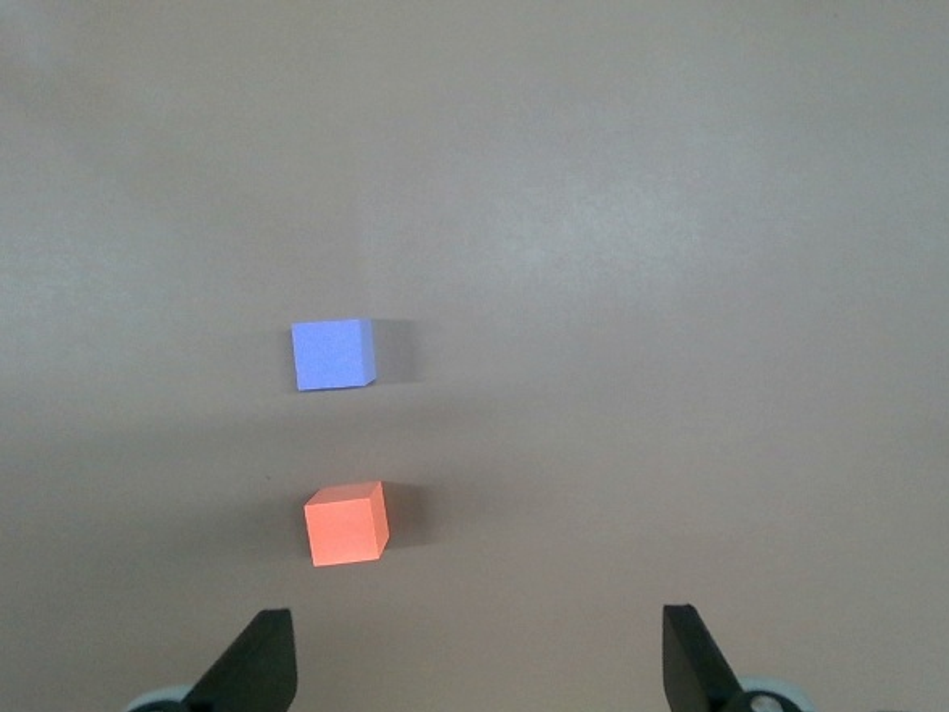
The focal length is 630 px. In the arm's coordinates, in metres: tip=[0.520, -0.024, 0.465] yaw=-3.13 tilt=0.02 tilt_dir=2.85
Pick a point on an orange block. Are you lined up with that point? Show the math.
Orange block: pixel (347, 523)
Spot straight below the gripper: (496, 392)
Offset right in the image ≈ -0.139 m
Offset up in the image ≈ -0.113 m
Image right, in the arm's axes = (cos(yaw), sin(yaw)) = (cos(-3.13), sin(-3.13)) = (-1.000, -0.012)
Image up, in the arm's axes = (-sin(yaw), cos(yaw)) = (0.012, -1.000)
Move = offset right × image right + offset up × image up = -0.139 × (-1.000, -0.012) + (-0.113) × (0.012, -1.000) = (0.138, 0.115) m
Target = tip + move = (0.520, -0.024) + (0.138, 0.115) = (0.658, 0.091) m
Distance to move = √(0.138² + 0.115²) = 0.180 m
Lined up (within 0.02 m)? 0.180 ≥ 0.02, so no
